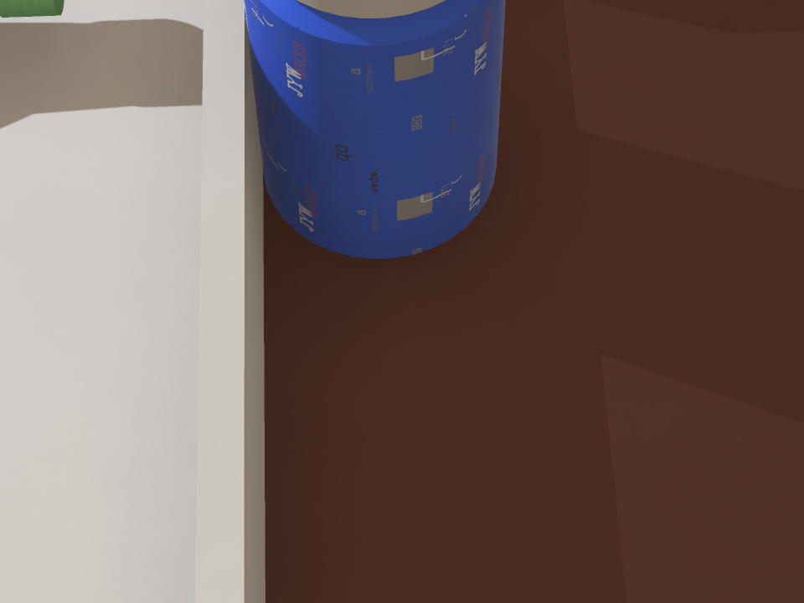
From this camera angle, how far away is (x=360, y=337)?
22.58 inches

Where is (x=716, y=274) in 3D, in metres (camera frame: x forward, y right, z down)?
(0.584, 0.090, -0.008)

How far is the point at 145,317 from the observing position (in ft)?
1.883

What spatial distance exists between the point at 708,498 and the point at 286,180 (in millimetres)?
145

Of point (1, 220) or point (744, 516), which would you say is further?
point (1, 220)

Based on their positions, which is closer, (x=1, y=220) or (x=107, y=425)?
(x=107, y=425)

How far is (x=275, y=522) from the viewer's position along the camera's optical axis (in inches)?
21.40

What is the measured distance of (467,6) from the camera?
50.3 cm

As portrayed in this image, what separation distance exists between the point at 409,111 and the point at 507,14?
0.403 feet

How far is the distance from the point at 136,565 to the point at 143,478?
0.084 ft

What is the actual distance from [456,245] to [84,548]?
13.9cm

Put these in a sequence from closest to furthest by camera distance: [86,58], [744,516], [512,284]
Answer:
[744,516]
[512,284]
[86,58]

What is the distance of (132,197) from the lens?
59.6 centimetres

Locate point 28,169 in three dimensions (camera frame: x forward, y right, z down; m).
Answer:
(0.601, -0.110, -0.039)

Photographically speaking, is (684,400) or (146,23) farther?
(146,23)

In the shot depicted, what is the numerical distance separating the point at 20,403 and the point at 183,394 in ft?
0.147

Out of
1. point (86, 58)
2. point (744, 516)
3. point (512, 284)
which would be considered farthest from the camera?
point (86, 58)

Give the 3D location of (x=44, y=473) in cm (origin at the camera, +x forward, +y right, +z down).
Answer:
(54.8, -9.6, 4.6)

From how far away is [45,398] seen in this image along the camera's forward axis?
561 mm

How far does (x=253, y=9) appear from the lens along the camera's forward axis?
515 millimetres

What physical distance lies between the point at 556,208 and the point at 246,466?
15.9 centimetres

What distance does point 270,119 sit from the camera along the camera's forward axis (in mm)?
549

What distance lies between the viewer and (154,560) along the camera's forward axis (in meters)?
0.535
